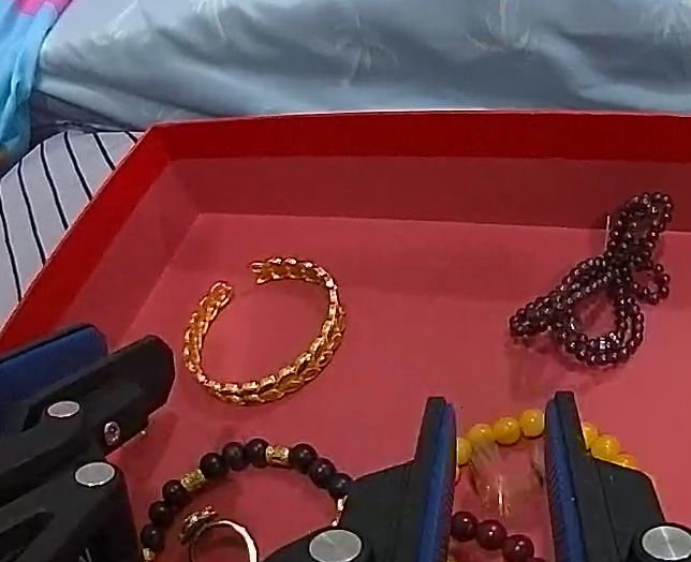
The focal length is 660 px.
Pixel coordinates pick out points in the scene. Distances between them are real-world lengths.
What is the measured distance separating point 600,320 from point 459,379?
0.046 meters

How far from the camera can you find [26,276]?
317 mm

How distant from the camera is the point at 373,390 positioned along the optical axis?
203 millimetres

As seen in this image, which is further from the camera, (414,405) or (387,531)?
(414,405)

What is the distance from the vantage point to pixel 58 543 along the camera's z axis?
80 millimetres

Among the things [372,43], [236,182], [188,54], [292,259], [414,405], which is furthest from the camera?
[188,54]

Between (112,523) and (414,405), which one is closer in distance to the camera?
(112,523)

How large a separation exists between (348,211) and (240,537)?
126mm

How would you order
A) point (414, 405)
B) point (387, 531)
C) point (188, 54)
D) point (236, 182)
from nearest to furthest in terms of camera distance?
1. point (387, 531)
2. point (414, 405)
3. point (236, 182)
4. point (188, 54)

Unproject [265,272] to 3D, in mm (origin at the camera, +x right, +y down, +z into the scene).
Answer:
(-30, -3, 247)

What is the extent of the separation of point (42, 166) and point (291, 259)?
23.5 centimetres

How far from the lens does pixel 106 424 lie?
0.129m

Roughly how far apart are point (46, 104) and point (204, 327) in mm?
321

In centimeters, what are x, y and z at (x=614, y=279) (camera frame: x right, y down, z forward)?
(7.9, 0.0, 18.4)

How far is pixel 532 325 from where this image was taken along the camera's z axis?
190 millimetres

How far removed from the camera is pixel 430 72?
33.7 centimetres

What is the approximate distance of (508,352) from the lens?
19.5 centimetres

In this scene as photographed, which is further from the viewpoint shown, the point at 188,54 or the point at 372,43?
the point at 188,54

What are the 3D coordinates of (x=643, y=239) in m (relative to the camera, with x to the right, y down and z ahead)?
(0.087, -0.012, 0.181)

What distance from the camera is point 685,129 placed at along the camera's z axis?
0.171 m

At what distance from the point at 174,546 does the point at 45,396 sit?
0.082 metres

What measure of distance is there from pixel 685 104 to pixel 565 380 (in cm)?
18.6

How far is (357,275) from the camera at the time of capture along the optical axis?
0.772ft
